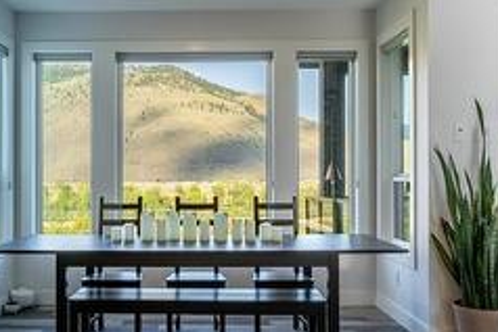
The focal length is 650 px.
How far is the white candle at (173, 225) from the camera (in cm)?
390.0
